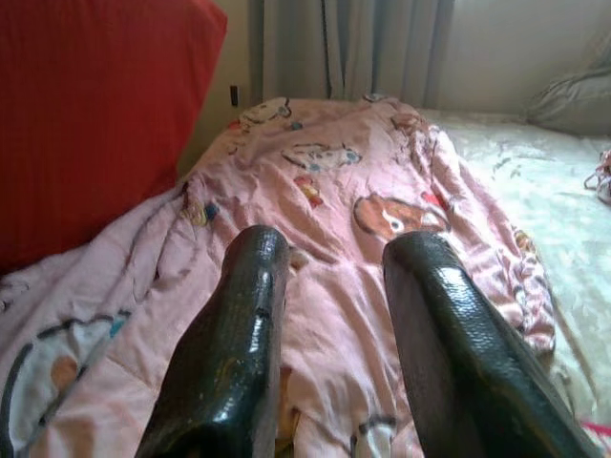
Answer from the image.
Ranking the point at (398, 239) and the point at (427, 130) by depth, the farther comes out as the point at (427, 130).
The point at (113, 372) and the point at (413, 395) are 41.4 centimetres apart.
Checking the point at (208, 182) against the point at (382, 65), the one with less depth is the point at (208, 182).
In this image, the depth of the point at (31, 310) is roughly 43.1 centimetres.
